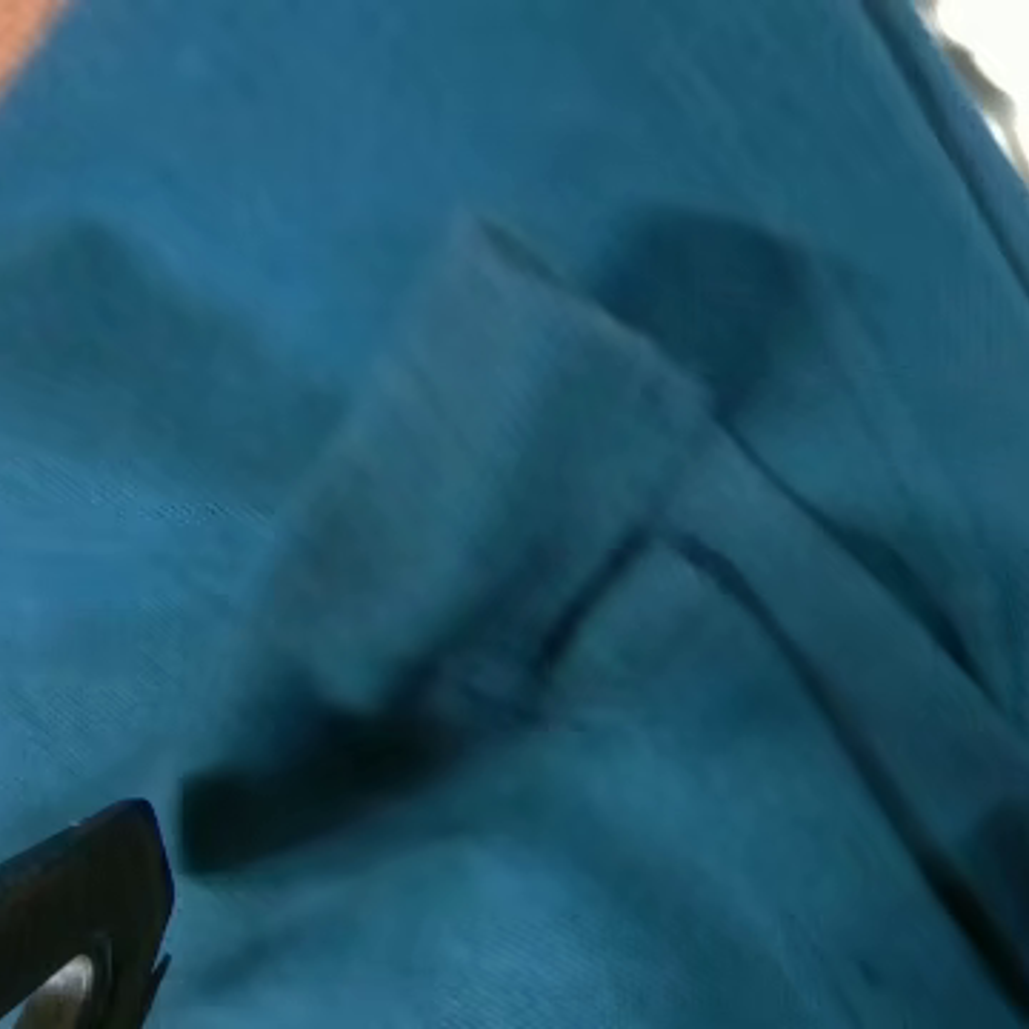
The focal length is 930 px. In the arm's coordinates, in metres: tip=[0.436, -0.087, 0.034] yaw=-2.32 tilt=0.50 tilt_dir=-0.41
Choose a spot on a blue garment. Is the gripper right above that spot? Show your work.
Blue garment: pixel (447, 461)
Spot straight below the gripper: (671, 780)
Gap right in the picture ≈ -0.032 m
Gap up in the picture ≈ 0.044 m
Picture right, in the arm's axes = (cos(yaw), sin(yaw)) = (cos(-2.32), sin(-2.32)) = (-0.681, -0.732)
Picture up, in the arm's axes = (-sin(yaw), cos(yaw)) = (0.732, -0.681)
Move = gap right × picture right + gap up × picture up = -0.032 × (-0.681, -0.732) + 0.044 × (0.732, -0.681) = (0.054, -0.007) m
Target = tip + move = (0.436, -0.087) + (0.054, -0.007) = (0.490, -0.094) m
Length of the move = √(0.054² + (-0.007)²) = 0.054 m
Lined up (within 0.02 m)? 0.054 ≥ 0.02, so no
